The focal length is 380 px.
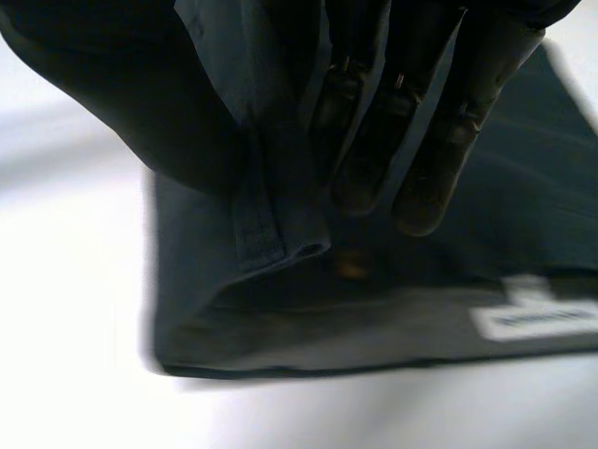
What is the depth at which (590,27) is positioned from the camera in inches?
19.37

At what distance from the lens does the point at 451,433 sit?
0.29m

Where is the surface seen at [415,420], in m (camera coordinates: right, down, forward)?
(0.093, 0.155, 0.301)

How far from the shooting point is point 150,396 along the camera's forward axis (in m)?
0.33

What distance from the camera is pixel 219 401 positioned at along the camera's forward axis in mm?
320

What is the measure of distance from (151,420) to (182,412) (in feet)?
0.09

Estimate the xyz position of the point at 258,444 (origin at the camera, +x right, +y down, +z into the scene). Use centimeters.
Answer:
(-3.2, 17.6, 30.4)

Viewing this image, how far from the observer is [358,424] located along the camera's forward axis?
30.4 centimetres

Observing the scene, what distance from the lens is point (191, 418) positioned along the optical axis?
31.7 centimetres

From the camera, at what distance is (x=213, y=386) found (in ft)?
1.07

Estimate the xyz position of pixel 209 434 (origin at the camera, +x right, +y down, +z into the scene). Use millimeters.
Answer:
(-73, 171, 310)

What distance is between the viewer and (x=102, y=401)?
32.9 cm

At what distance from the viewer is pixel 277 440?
304mm
